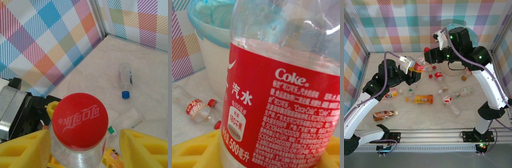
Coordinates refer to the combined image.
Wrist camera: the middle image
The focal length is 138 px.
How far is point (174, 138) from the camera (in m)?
0.416
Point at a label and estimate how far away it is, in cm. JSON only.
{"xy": [292, 105], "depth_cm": 4.7}
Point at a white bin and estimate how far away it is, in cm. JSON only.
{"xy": [212, 59], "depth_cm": 39.4}
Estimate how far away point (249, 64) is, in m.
0.050
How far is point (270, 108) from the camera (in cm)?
4.8
